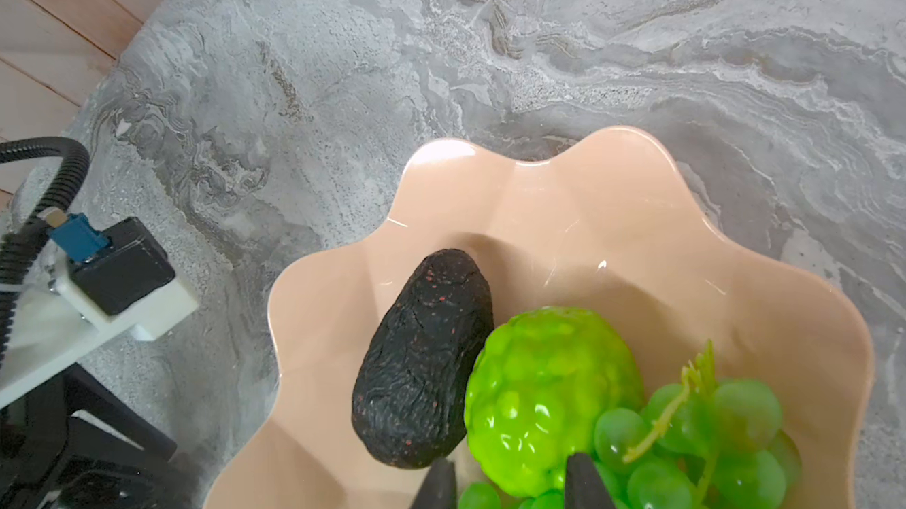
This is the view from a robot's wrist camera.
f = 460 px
right of the claw: the fruit bowl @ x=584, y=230? Write 1 for yes and 0 for no. -> 1
right of the claw: the bright green knobbly fruit? Write 1 for yes and 0 for no. -> 1
right of the claw: the black avocado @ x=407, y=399? Write 1 for yes and 0 for no. -> 0
0.098m forward along the gripper axis — would that still leave it short of the black avocado? Write 1 for yes and 0 for no. -> 0
In the approach direction, what's the distance between the fingertips and the bright green knobbly fruit? -> 0.058m
